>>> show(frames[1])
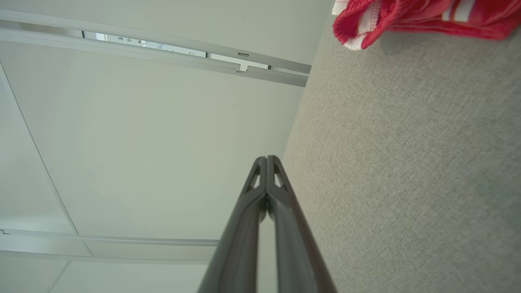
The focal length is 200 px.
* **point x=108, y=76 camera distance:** 26 inches
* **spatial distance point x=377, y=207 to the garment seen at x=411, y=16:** 6 inches
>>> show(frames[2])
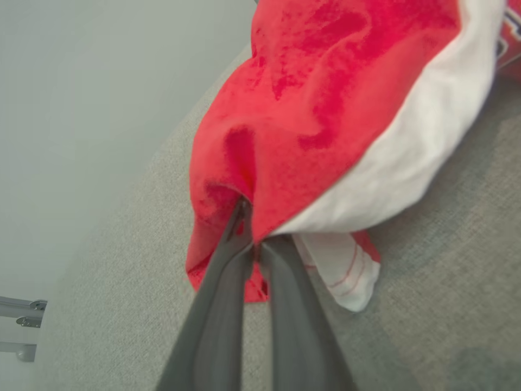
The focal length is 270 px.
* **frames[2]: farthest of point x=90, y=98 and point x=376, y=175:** Point x=90, y=98
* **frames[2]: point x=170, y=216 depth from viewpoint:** 9 inches
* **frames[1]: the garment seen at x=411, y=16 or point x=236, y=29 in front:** The garment seen at x=411, y=16
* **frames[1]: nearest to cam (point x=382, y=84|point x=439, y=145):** Point x=439, y=145
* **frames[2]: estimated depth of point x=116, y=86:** 21 inches
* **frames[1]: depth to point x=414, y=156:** 6 inches
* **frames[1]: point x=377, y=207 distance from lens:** 7 inches
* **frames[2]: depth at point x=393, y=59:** 4 inches
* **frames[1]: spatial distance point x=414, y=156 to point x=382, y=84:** 3 inches
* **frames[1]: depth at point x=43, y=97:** 27 inches
